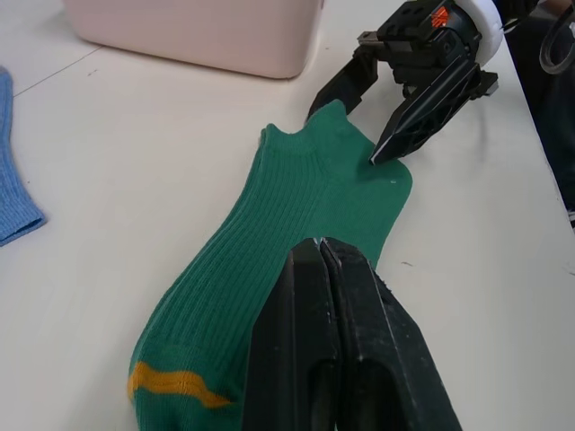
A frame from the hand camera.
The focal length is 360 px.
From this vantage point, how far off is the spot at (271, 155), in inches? 8.8
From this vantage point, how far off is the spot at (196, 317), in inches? 5.1
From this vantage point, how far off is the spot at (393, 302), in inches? 2.7
